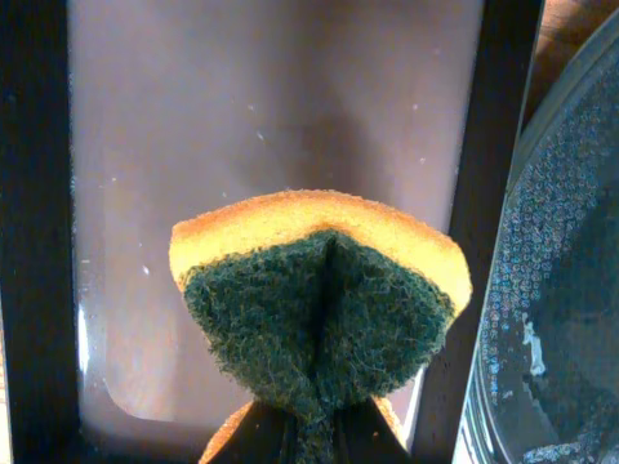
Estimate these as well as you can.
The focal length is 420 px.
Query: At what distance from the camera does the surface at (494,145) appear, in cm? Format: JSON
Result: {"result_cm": 15.6}
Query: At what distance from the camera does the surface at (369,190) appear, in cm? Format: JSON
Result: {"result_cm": 18.6}
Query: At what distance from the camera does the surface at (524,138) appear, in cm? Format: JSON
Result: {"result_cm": 17.1}
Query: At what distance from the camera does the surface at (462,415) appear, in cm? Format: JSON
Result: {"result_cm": 16.6}
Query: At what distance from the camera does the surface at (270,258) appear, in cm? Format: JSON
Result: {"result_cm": 7.2}
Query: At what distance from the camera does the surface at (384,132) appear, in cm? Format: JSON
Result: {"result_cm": 18.1}
